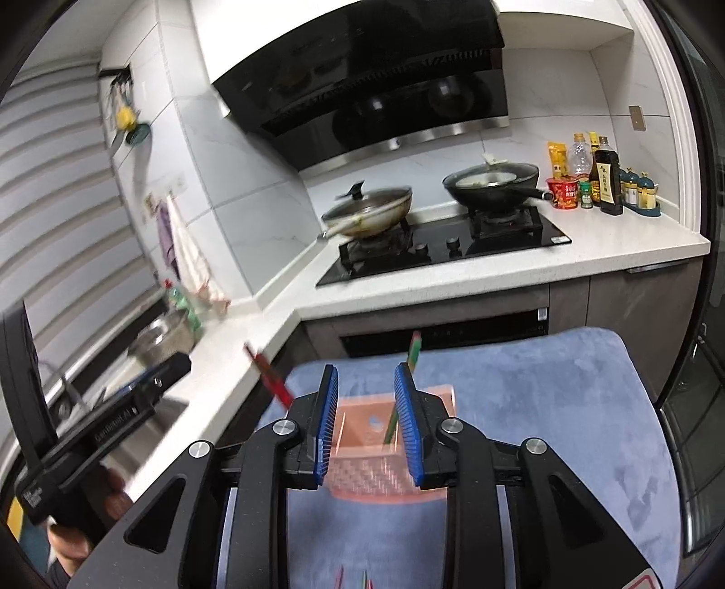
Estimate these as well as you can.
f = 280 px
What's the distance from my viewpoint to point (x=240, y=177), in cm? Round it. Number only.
80
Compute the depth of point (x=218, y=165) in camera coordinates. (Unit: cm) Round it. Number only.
71
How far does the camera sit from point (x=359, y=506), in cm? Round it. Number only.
31
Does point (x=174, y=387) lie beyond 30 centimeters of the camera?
Yes
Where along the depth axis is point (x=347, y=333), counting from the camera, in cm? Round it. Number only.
80
